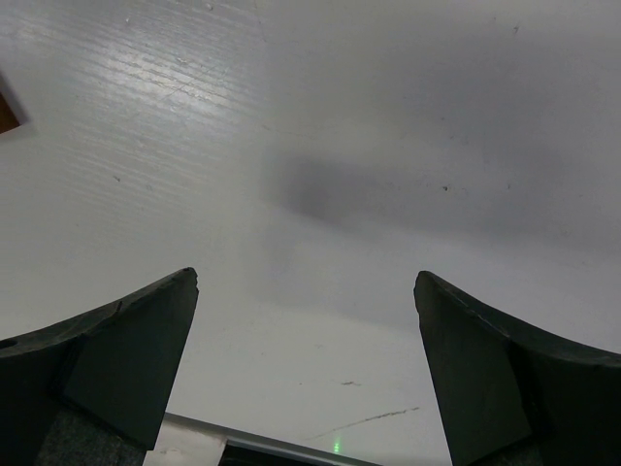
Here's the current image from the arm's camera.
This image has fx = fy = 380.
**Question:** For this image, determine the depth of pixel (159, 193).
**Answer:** Around 0.195 m

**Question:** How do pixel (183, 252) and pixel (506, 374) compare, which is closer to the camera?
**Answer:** Pixel (506, 374)

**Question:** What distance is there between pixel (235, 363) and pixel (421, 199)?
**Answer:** Around 0.169 m

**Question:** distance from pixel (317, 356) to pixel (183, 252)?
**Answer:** Around 0.111 m

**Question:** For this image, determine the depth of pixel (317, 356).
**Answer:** Around 0.253 m

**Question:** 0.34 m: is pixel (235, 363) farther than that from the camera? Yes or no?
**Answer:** No

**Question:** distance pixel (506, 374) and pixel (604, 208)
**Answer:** Around 0.154 m

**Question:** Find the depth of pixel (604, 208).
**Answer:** Around 0.184 m

